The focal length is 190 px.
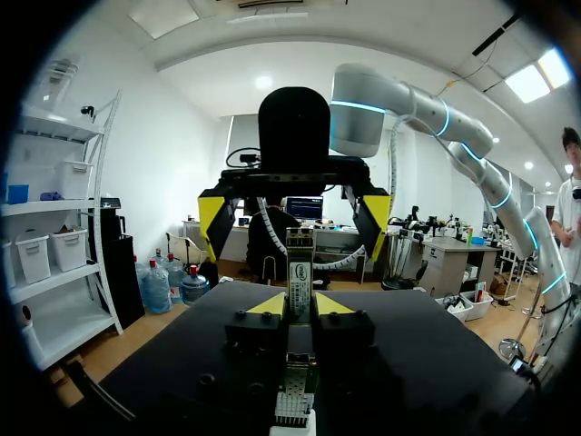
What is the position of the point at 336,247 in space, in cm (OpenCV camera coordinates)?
(54.1, 37.4, 276.5)

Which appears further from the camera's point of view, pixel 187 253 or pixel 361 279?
pixel 361 279

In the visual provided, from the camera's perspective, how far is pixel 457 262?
1.398m

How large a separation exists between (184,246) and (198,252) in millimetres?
165

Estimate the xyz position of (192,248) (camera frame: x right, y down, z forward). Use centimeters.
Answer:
(-109.7, 26.8, 171.7)

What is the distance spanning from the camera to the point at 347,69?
22.4cm

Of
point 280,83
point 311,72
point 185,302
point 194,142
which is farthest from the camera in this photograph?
point 194,142

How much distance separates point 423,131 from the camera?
0.967ft

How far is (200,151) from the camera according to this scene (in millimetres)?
2590

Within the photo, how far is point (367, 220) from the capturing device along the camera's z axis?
11.2cm

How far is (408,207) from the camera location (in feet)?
8.987

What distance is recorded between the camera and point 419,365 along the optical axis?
0.214 m

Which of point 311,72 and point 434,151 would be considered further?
point 434,151

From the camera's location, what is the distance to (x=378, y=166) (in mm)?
2791

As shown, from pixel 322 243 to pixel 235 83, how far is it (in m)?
2.567

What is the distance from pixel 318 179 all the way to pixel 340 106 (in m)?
0.183

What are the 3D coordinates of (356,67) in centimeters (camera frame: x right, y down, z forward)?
(8.9, -24.3, 21.8)

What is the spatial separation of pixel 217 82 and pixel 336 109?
2.453 metres

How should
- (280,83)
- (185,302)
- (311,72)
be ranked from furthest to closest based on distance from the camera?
(280,83) > (311,72) > (185,302)

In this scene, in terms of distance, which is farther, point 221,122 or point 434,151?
point 221,122

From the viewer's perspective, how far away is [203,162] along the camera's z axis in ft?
9.033

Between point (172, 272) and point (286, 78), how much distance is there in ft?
8.079

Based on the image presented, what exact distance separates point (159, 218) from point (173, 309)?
113.7 centimetres
